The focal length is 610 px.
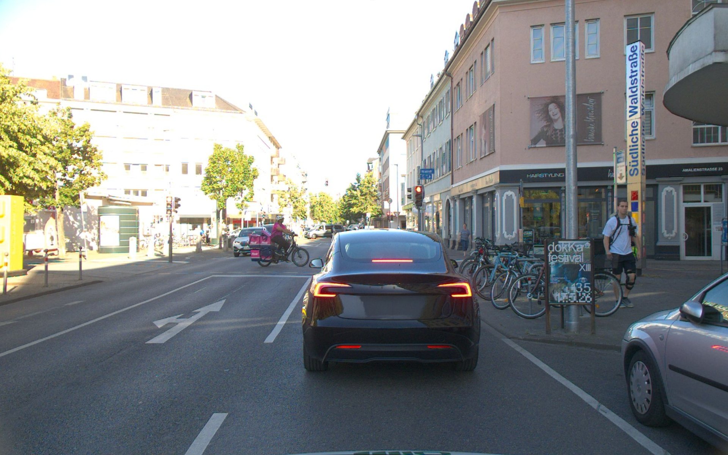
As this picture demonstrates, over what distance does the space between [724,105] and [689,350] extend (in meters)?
9.91

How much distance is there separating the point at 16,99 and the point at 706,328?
22.5 metres

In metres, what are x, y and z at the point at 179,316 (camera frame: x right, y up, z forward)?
(-3.25, -1.51, 10.49)

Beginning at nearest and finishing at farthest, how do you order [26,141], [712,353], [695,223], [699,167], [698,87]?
1. [712,353]
2. [698,87]
3. [26,141]
4. [699,167]
5. [695,223]

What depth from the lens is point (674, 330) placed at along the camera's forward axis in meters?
4.42

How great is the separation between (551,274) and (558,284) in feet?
0.61

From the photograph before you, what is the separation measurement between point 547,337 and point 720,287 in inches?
168

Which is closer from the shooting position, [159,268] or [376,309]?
[376,309]

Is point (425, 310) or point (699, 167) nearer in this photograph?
point (425, 310)

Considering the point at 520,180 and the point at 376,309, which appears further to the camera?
the point at 520,180

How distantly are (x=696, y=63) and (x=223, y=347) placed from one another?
796 cm

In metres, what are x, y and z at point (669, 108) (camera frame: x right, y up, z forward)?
(6.03, 2.21, 12.30)

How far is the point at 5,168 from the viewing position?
20326 millimetres

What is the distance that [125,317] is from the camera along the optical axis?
1057cm

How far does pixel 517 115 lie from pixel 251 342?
71.1 feet

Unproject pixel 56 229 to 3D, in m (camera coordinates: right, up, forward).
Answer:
(-17.72, -0.30, 34.64)

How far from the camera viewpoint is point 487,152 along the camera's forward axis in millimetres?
29836

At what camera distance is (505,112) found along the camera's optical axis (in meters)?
27.4

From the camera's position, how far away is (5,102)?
65.8ft

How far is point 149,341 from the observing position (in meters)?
8.21

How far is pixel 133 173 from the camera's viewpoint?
7891 cm

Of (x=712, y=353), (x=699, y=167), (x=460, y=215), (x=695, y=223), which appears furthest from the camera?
(x=460, y=215)

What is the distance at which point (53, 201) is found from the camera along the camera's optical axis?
109ft
